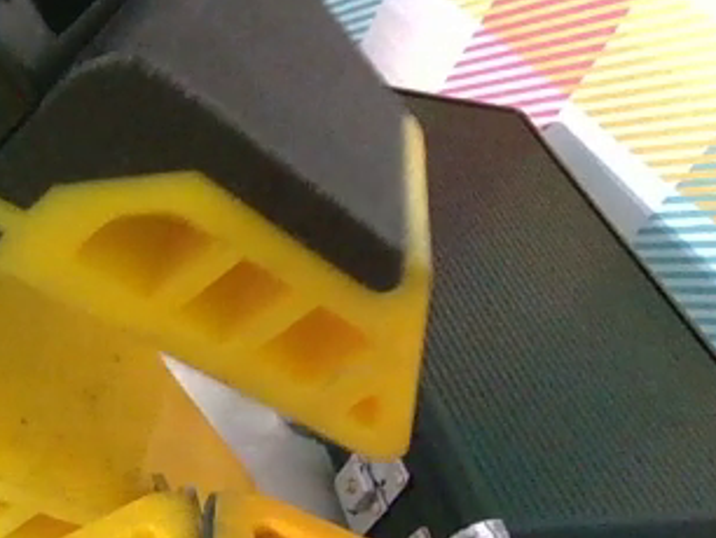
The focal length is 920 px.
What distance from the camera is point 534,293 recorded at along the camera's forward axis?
444 mm

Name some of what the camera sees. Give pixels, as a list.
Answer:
- key [204,504]

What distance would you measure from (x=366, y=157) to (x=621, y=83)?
1.735ft

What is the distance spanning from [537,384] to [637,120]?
0.831ft

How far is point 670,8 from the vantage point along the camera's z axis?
0.560m

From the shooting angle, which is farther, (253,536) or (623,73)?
(623,73)

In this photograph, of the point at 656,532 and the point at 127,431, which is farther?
the point at 656,532

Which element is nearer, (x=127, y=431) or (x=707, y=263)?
(x=127, y=431)

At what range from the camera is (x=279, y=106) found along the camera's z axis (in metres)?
0.080

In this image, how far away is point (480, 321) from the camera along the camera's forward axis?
0.408 meters

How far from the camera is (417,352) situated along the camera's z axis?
95 millimetres

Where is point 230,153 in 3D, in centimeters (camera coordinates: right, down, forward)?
(-1.0, -0.9, 7.1)

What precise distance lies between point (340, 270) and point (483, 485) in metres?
0.264

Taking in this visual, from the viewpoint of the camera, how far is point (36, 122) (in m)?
0.065

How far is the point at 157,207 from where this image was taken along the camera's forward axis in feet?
0.237

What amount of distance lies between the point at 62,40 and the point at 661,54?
54.6 cm

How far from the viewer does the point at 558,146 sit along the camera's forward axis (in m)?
0.622

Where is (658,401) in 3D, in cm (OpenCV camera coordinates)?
(12.5, 5.5, 42.2)
